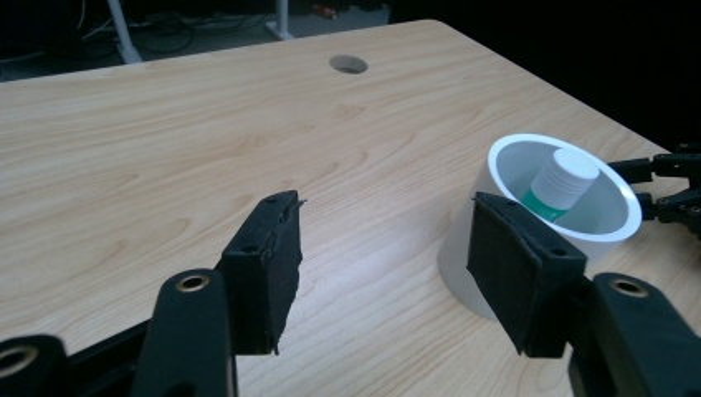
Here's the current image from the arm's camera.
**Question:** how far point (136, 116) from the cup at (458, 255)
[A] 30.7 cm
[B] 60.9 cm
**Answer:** A

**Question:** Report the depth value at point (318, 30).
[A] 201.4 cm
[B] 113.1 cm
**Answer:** A

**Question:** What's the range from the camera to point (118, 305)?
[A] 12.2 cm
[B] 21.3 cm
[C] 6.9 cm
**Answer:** B

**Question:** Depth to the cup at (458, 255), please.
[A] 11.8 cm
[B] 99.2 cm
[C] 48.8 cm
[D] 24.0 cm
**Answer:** D

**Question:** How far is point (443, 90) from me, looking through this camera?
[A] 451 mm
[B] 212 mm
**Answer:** A

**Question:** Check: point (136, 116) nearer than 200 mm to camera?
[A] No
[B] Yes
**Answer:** A

